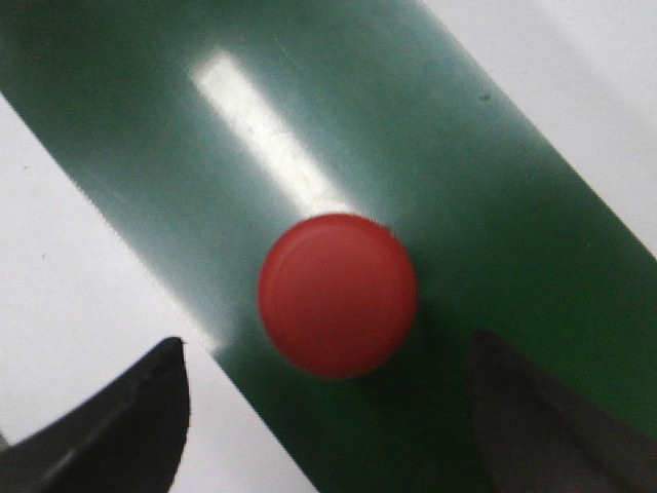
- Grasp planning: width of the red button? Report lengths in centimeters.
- 3.9cm.
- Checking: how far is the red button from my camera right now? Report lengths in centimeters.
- 12.1cm.
